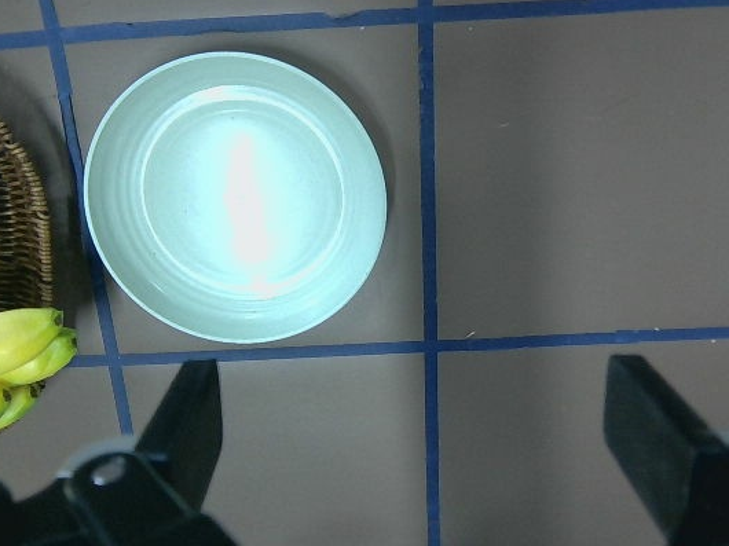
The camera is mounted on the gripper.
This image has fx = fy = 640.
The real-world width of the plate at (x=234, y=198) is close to 19.4 cm.
